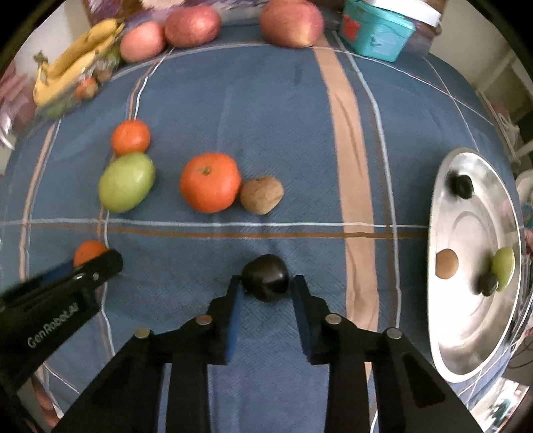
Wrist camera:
Which direction, as seen by the camera, would carry the green fruit at (125, 184) away from the small dark fruit at (265, 277) rather than toward it: left or right?
A) left B) right
-> A) left
Using the usual image convention with the origin at the top-left corner, which has a smaller row index: the green fruit at (125, 184) or the small dark fruit at (265, 277)?
A) the green fruit B) the small dark fruit
-> A) the green fruit
Suppose the green fruit at (125, 184) leans over sideways onto the small dark fruit at (265, 277). Which side of the green fruit at (125, 184) should be propped, right or left, camera's view?
A) left B) right
-> B) right
